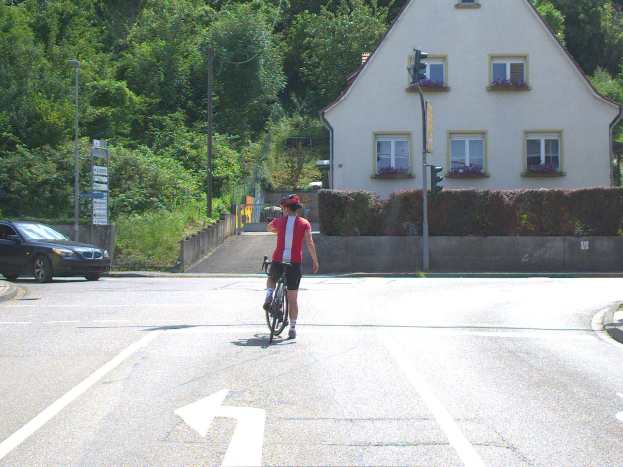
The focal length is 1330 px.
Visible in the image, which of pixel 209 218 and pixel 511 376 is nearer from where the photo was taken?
pixel 511 376

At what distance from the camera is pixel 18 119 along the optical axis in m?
46.4

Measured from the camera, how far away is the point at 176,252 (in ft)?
138

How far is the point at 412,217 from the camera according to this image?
40.5 m

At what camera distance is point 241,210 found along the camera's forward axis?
51164mm

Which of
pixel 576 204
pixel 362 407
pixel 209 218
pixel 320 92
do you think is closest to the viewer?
pixel 362 407

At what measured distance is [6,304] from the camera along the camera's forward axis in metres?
21.6

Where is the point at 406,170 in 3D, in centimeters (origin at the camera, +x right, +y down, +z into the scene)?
(325, -215, 4567)

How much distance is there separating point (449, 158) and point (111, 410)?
120 ft

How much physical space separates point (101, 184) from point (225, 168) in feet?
41.1

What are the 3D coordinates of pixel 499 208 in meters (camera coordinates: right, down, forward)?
(5.68, -0.76, 40.30)

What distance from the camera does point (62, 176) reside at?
44097 millimetres

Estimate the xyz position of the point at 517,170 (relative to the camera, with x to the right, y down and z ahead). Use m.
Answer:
(7.05, -2.13, 45.64)

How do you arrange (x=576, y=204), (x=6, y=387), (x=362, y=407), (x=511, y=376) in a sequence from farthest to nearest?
(x=576, y=204)
(x=511, y=376)
(x=6, y=387)
(x=362, y=407)

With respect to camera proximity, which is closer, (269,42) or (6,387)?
(6,387)

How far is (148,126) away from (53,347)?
1976 inches

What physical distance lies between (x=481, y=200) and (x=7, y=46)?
60.9ft

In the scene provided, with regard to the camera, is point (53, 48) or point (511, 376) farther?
point (53, 48)

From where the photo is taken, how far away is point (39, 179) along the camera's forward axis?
4435cm

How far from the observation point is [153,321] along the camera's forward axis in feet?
59.1

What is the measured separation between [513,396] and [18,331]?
7.82 meters

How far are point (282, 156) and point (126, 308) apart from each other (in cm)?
4528

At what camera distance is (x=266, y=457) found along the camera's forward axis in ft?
26.3
